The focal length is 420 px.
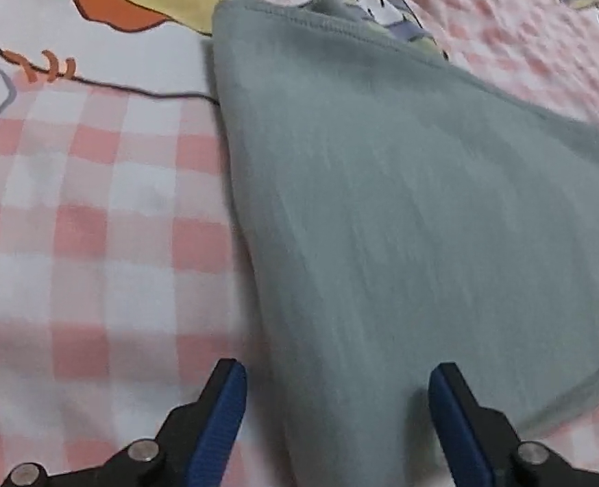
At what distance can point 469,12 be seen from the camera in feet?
1.053

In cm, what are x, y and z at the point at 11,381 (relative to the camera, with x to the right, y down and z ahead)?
(-8.3, 3.8, 9.5)

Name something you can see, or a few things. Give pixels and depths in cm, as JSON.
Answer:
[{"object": "pink checked bed", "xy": [65, 274], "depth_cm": 10.8}, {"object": "grey pants", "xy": [421, 219], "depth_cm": 14.7}]

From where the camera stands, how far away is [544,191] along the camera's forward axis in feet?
0.602

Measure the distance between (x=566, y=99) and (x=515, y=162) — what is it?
0.192 m

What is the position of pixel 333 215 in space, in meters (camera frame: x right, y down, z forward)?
(0.011, -0.009, 0.134)

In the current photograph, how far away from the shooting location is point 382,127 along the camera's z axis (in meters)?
0.164

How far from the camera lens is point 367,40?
17.9 centimetres

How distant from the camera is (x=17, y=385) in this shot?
9.5 centimetres

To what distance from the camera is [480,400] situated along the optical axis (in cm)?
12.4

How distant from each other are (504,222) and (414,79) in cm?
8.0

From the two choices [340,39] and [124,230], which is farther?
[340,39]

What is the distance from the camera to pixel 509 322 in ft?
0.466

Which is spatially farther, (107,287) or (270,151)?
(270,151)

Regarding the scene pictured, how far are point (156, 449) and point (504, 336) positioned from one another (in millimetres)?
123

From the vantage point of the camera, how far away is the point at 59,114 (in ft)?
0.423

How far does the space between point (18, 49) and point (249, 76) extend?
11.5 cm

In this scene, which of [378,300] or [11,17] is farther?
[11,17]
